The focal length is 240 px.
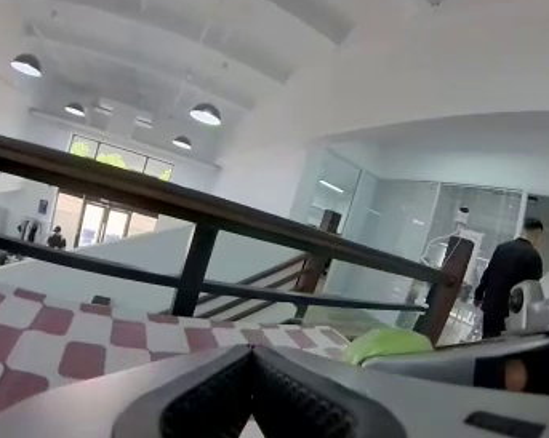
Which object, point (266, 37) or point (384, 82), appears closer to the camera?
point (384, 82)

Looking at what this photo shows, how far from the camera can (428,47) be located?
6.074ft

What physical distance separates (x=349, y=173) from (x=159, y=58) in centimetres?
432.6

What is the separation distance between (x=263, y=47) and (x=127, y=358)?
174.02 inches

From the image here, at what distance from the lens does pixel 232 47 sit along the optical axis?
3.614 metres

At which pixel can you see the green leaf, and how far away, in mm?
(389,346), 134 mm

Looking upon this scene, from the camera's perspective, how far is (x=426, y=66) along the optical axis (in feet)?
6.093

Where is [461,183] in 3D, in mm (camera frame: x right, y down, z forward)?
(2829, -561, 3213)

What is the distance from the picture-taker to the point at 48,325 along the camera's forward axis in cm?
27.2

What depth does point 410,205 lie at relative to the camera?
3873 mm

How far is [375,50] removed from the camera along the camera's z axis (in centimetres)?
245.3

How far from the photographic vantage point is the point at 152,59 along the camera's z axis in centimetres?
408.2

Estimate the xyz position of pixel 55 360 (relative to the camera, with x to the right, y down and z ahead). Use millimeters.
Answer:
(-294, 193, 220)

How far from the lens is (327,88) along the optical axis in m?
3.132

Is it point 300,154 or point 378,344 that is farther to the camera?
point 300,154

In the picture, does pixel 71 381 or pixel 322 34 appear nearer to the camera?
pixel 71 381

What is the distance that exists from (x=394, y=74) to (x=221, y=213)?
2.562 m

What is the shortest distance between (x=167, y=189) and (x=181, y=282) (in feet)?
0.760
